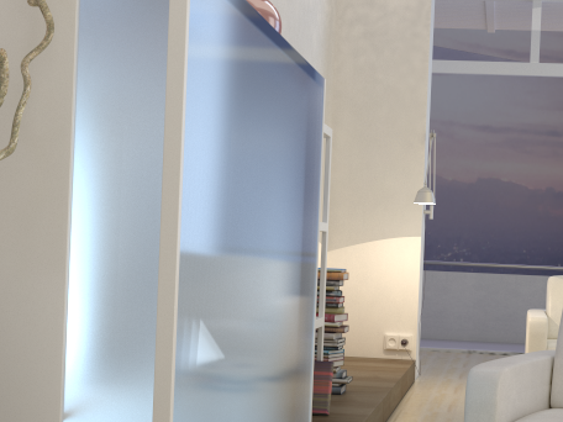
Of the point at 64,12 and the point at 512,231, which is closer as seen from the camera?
the point at 64,12

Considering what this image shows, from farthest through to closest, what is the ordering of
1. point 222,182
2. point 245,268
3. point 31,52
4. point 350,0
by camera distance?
point 350,0
point 245,268
point 222,182
point 31,52

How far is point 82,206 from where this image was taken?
224cm

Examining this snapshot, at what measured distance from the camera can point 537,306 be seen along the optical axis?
1152 cm

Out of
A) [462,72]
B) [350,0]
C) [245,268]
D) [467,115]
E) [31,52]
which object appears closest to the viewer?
[31,52]

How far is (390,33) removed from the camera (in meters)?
8.24

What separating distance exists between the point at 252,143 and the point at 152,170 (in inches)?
24.3

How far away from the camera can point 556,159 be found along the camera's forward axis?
17.2 meters

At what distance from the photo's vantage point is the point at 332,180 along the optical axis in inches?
326

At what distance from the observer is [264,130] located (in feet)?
9.63

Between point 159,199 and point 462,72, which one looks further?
point 462,72

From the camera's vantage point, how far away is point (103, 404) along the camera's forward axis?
222 cm

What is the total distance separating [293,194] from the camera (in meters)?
3.35

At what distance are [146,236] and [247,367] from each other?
28.7 inches

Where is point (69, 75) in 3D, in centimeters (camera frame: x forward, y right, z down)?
(225, -42, -27)

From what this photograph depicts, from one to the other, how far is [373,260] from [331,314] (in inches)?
86.2

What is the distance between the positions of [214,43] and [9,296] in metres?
0.68

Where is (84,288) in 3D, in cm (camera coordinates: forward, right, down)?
(224, -39, 16)

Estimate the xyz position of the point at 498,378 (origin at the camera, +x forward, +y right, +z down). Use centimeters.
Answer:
(379, 76, 59)

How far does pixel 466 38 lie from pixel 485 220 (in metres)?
2.83

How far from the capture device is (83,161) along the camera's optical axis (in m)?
2.25

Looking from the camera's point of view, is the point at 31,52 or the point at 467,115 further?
the point at 467,115

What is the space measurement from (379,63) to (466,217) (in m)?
8.41
